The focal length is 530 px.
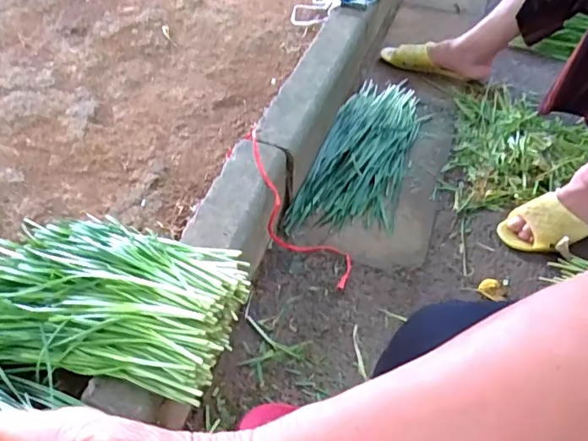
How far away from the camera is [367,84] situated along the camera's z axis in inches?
49.83

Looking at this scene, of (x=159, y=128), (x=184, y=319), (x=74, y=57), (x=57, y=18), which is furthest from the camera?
(x=57, y=18)

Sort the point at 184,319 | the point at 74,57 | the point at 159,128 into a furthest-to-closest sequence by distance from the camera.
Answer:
the point at 74,57
the point at 159,128
the point at 184,319

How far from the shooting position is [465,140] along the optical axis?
43.64 inches

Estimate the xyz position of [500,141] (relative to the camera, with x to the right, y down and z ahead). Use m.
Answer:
(0.428, -0.164, 1.105)

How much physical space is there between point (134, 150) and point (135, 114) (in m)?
0.107

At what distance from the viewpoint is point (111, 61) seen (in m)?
1.121

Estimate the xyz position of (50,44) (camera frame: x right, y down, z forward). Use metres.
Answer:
(-0.518, -0.374, 1.133)

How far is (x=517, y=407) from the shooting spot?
8.06 inches

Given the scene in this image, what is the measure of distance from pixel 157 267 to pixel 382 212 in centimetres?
50.2

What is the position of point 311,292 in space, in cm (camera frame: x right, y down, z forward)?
(2.9, 11.9, 88.0)

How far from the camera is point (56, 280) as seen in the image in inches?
25.13

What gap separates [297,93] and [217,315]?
534 millimetres

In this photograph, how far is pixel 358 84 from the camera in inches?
49.61

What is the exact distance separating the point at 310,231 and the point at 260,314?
0.639 ft

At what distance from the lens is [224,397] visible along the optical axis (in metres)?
0.753

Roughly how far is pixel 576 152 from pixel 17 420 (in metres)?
1.119

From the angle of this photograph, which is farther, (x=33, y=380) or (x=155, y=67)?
(x=155, y=67)

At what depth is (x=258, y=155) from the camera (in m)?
0.875

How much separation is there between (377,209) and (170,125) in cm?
42.1

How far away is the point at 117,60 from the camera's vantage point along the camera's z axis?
1.121 metres

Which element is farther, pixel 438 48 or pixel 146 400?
pixel 438 48

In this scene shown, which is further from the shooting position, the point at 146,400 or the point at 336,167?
the point at 336,167
